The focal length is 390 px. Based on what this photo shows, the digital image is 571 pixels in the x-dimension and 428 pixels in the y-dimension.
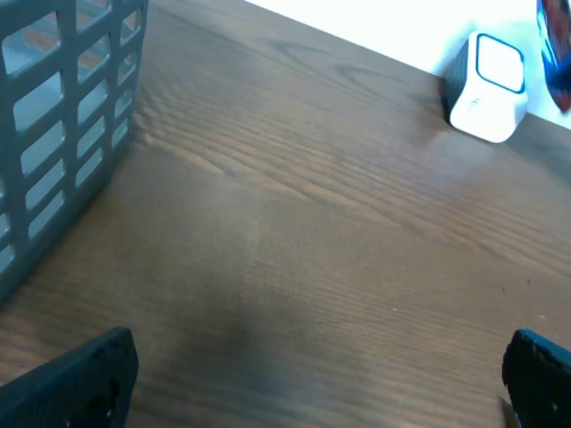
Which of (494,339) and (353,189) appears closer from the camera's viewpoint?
(494,339)

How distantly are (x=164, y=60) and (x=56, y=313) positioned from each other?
26.9cm

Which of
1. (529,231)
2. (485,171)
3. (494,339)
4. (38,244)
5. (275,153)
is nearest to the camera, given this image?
(38,244)

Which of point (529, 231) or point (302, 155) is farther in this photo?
point (529, 231)

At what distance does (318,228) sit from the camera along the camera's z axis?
30.4 centimetres

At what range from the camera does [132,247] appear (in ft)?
0.817

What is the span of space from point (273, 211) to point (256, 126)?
0.101 metres

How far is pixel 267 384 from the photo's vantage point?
0.716 ft

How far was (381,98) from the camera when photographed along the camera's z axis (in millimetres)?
476

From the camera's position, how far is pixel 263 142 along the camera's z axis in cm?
35.2

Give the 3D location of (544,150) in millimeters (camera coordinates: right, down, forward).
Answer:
(376, -93, 529)

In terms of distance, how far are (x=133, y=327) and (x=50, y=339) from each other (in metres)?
0.038

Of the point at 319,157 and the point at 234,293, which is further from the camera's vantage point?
the point at 319,157

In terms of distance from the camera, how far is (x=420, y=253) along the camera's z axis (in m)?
0.319

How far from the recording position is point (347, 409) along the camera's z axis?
0.221 metres

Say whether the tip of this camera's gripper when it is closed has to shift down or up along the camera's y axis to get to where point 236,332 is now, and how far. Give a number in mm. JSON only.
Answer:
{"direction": "down", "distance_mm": 36}

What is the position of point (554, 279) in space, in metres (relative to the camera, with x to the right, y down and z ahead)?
(0.260, 0.064, 0.350)

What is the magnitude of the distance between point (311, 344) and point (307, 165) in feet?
0.544

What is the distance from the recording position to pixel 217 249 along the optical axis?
0.267 m

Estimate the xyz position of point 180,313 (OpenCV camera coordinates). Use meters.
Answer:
(-0.061, 0.058, 0.231)

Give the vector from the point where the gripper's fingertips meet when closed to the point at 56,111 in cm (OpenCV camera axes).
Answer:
(-9.5, -7.4, 6.2)

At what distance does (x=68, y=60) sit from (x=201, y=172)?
0.525 feet

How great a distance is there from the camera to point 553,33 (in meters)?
0.375

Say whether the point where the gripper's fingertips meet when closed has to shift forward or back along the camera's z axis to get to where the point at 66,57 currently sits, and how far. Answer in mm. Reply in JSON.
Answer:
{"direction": "forward", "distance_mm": 52}

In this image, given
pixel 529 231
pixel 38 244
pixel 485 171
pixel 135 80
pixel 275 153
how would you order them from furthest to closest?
pixel 485 171
pixel 529 231
pixel 275 153
pixel 135 80
pixel 38 244

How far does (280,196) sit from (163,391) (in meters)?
0.164

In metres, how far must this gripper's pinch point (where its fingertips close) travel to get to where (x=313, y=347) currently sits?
0.154
